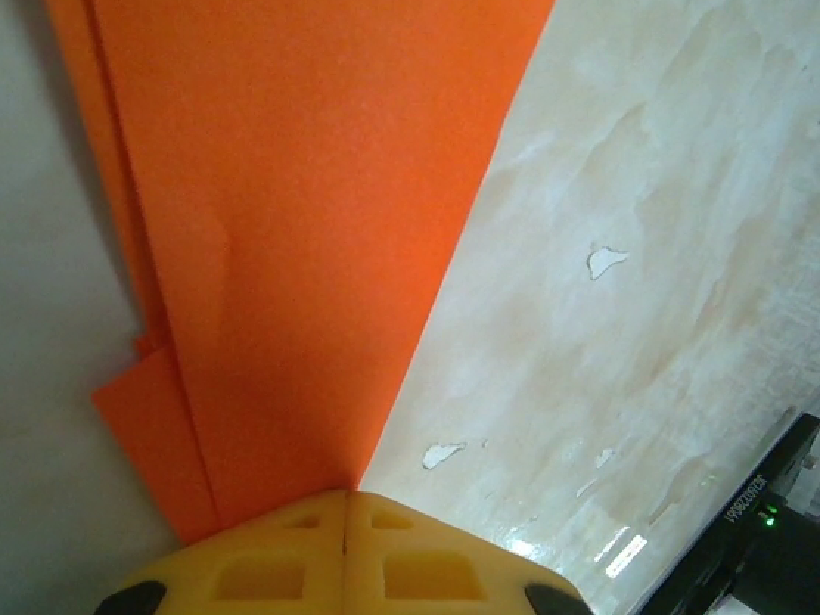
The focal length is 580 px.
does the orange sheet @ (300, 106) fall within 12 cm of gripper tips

yes

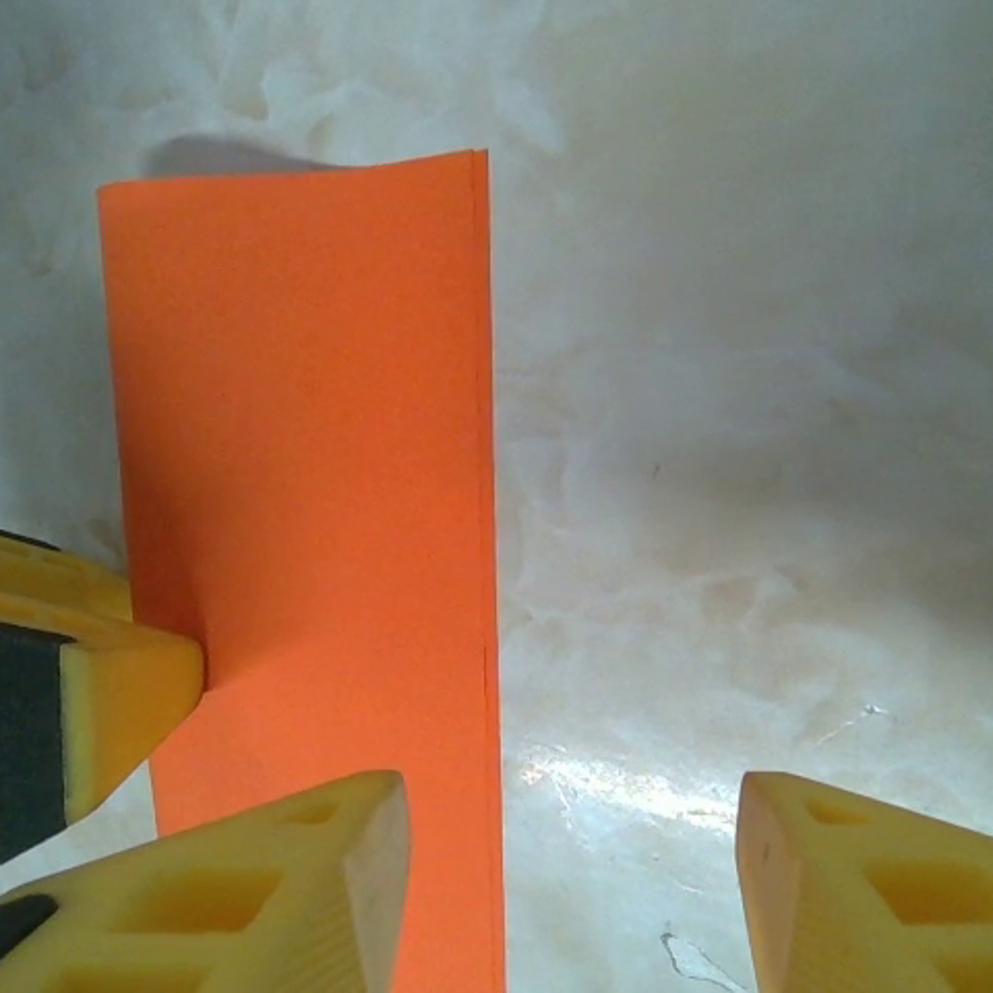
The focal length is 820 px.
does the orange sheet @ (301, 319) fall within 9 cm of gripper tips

no

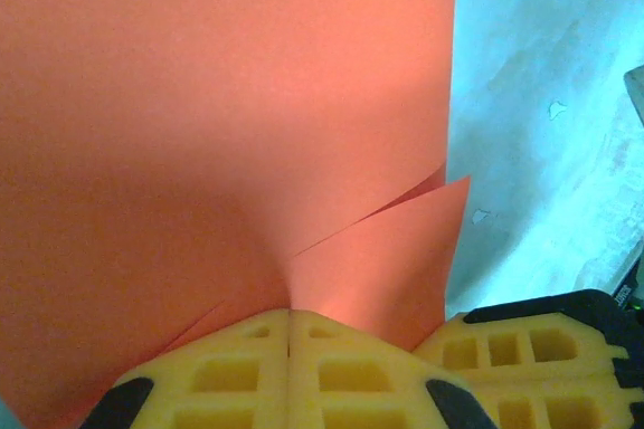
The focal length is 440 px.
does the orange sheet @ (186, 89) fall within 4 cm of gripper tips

no

